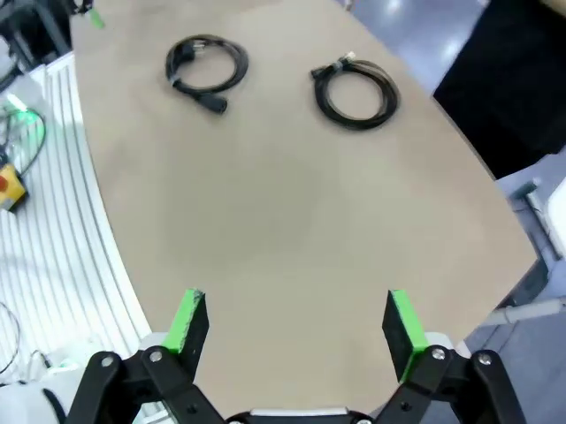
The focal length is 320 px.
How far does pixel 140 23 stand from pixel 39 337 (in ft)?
2.333

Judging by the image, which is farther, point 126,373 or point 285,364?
point 285,364

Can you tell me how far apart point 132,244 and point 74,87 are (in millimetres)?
610

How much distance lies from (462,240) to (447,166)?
0.131 metres

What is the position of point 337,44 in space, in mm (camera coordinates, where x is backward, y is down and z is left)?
(-568, -351, -106)

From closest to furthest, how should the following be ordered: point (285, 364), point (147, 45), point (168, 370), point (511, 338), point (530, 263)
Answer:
point (168, 370) < point (285, 364) < point (530, 263) < point (147, 45) < point (511, 338)

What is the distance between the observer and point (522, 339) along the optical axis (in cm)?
123.2

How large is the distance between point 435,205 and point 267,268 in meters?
0.279

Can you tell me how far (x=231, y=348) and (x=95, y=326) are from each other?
0.315m

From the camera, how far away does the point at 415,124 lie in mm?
513

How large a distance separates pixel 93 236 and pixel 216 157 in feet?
1.056

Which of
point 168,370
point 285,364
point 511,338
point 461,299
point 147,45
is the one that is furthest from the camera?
point 511,338

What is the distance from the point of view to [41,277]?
520 millimetres

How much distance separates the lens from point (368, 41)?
1.901ft

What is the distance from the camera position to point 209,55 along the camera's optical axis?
53.9cm

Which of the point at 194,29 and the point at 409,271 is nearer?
the point at 409,271

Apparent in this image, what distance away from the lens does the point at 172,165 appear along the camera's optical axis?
0.457 metres

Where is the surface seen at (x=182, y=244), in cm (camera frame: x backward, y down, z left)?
(-41.9, 3.4, 13.9)

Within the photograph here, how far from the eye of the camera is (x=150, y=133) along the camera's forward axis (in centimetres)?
47.4

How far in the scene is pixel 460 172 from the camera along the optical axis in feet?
1.599

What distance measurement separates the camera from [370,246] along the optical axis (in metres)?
0.435

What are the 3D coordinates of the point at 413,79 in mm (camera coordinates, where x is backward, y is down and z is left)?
(-551, -275, -254)
